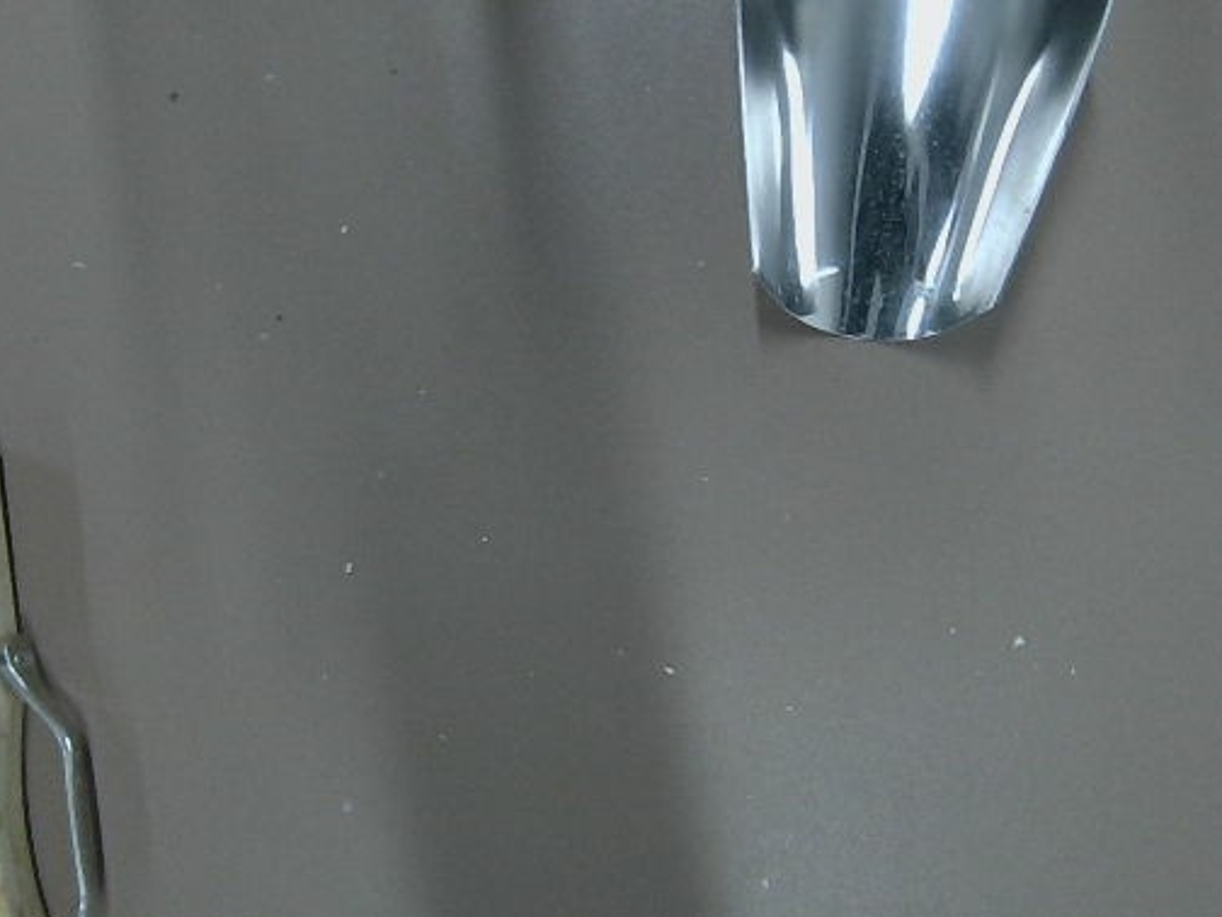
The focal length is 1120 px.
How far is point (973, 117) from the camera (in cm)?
29.8
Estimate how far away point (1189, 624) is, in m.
0.318
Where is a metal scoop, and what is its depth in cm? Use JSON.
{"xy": [924, 3], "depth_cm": 29.7}
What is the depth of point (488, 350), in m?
0.335
